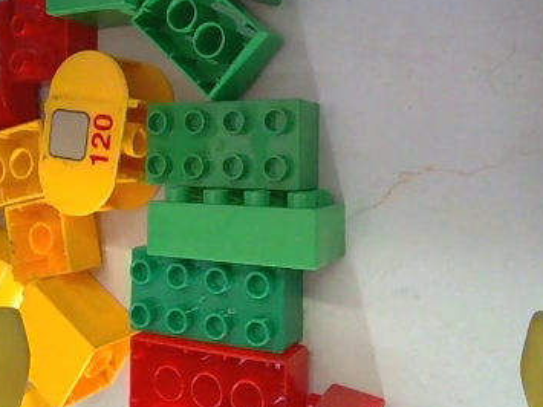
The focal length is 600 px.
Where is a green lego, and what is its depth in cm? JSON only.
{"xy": [225, 303], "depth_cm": 21.3}
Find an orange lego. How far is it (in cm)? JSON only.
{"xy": [54, 242], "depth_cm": 24.5}
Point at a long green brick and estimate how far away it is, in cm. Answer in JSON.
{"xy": [251, 227], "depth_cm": 19.7}
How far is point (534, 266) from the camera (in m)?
0.189
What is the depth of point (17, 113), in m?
0.265
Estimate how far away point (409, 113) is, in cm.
20.9
